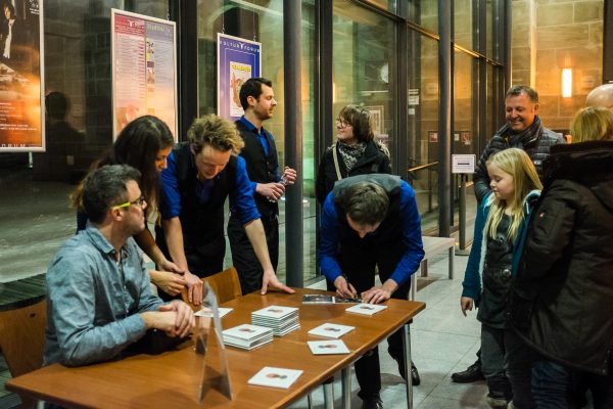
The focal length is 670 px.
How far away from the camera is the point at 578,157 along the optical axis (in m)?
2.55

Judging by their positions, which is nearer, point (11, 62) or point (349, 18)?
point (11, 62)

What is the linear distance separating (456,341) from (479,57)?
8333 millimetres

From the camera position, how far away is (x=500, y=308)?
3432 millimetres

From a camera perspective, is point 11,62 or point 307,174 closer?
point 11,62

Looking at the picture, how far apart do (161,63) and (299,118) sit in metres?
1.03

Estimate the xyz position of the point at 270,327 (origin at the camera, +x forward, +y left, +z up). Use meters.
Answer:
(2.68, 0.15, -0.49)

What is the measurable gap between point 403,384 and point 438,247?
2.79 meters

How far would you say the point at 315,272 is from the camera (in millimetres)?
6844

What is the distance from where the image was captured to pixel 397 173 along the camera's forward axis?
28.2 feet

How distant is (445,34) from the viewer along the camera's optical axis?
8.25 meters

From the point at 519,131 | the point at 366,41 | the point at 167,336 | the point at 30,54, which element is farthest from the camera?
the point at 366,41

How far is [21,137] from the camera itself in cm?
359

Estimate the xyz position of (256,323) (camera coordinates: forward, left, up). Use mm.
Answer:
(2738, 203, -488)

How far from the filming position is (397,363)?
4172 mm

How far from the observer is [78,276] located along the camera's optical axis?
2262 mm

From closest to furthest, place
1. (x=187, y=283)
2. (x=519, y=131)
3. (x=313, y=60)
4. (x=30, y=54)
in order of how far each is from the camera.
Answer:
(x=187, y=283) < (x=30, y=54) < (x=519, y=131) < (x=313, y=60)

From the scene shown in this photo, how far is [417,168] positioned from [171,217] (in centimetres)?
650

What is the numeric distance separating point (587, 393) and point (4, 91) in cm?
369

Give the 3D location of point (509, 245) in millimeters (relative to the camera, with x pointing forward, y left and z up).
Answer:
(3369, -1024, -209)

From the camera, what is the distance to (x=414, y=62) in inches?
356

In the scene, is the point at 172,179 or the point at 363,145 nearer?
the point at 172,179

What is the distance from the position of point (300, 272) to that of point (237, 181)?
4.73ft
